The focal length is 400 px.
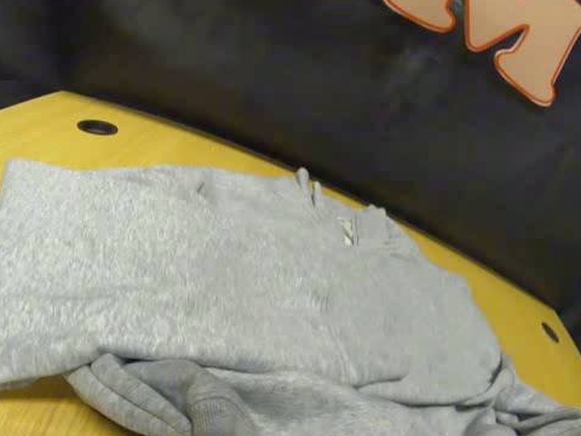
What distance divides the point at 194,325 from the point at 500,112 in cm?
55.5

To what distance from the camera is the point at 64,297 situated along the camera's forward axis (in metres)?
0.17

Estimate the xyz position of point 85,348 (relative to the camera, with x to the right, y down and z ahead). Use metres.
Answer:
(-0.093, 0.065, 0.149)

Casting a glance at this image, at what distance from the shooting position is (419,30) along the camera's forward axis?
1.498ft

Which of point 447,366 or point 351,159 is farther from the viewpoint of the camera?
point 351,159

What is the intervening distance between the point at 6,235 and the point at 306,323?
7.74 inches

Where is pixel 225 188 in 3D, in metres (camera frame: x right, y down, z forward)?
(-0.062, -0.034, 0.377)

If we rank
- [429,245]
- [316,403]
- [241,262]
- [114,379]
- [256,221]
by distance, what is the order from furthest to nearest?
[429,245], [256,221], [241,262], [316,403], [114,379]

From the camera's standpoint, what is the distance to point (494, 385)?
26.7 cm

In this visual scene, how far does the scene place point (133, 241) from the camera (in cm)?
22.7

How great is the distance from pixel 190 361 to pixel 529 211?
637 mm

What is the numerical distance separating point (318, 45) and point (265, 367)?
0.46 metres

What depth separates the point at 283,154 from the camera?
1.846 ft

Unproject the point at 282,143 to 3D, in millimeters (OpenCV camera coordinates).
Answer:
(-8, -123, 554)

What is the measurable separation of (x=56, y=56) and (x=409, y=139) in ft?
1.76

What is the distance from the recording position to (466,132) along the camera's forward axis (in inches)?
20.85

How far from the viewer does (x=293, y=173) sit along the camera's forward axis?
1.861 ft

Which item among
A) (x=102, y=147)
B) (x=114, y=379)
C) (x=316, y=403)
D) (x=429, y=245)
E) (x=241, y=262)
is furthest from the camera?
(x=429, y=245)

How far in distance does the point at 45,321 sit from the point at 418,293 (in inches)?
12.76

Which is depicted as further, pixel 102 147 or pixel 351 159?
pixel 351 159

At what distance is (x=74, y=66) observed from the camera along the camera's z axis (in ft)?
1.58

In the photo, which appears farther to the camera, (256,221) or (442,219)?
(442,219)

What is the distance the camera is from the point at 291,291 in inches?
10.42
